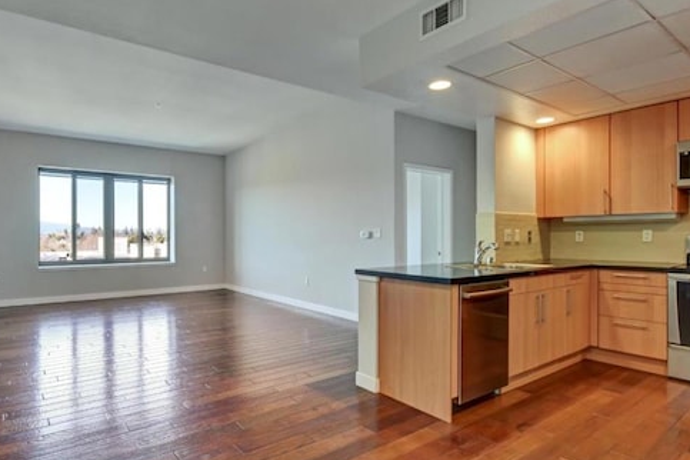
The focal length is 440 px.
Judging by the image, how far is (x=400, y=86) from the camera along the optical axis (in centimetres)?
321

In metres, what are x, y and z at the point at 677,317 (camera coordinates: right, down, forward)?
(2.52, 0.67, 3.62)

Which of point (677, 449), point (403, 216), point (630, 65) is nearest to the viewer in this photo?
point (677, 449)

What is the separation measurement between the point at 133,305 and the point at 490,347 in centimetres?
570

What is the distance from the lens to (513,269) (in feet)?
11.3

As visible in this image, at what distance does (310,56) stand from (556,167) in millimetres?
2782

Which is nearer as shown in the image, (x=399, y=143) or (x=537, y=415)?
(x=537, y=415)

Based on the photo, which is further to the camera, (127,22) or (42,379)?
(42,379)

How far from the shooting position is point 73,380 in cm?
322

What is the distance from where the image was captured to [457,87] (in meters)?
3.35

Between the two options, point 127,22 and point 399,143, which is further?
point 399,143

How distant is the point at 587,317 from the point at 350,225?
2.89 meters

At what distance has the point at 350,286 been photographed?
19.2 feet

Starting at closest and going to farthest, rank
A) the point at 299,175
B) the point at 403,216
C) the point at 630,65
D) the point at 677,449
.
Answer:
the point at 677,449 → the point at 630,65 → the point at 403,216 → the point at 299,175

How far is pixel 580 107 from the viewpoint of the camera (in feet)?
13.2

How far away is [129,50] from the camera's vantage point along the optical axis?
378 cm

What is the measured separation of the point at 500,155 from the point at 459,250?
2.25 m

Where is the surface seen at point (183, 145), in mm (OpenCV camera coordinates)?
(-2980, -1564, 7804)

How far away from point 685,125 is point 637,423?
248 cm

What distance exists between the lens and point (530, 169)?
4.67m

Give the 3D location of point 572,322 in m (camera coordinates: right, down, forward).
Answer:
(1.89, 0.78, 3.89)

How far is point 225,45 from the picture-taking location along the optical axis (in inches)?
120

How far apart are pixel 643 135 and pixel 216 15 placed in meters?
3.70
